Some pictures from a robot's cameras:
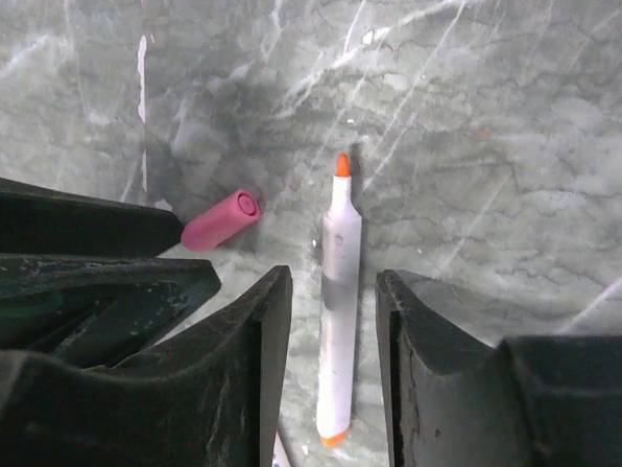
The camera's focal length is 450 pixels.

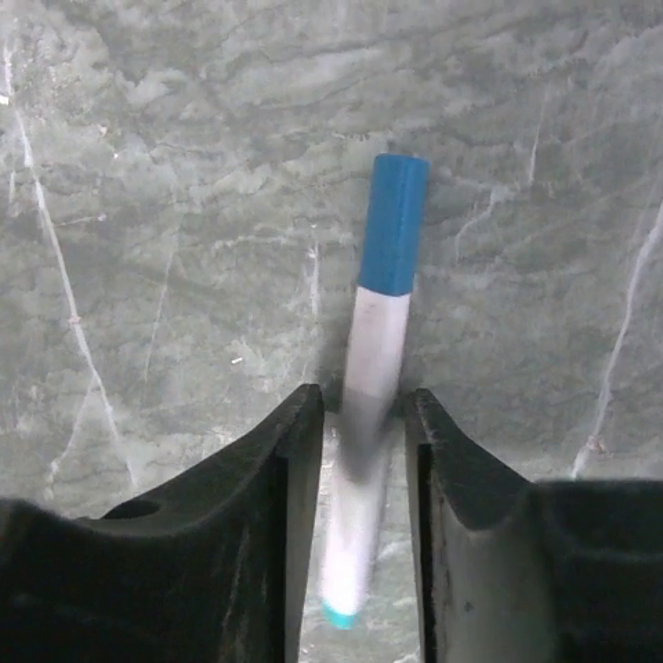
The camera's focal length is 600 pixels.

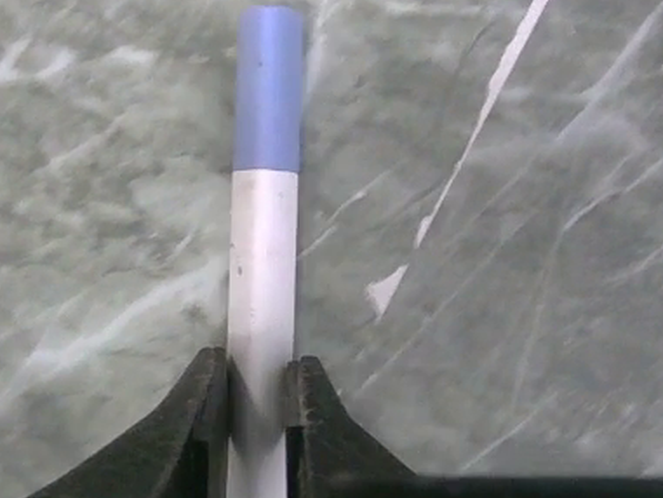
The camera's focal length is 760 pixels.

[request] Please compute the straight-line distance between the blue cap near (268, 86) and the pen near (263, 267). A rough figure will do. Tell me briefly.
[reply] Approximately 3 centimetres.
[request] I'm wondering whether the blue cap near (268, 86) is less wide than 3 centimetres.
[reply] yep
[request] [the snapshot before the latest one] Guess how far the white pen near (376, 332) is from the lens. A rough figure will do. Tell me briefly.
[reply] 14 centimetres.
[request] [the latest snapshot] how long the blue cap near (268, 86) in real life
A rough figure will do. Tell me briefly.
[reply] I'd say 3 centimetres.
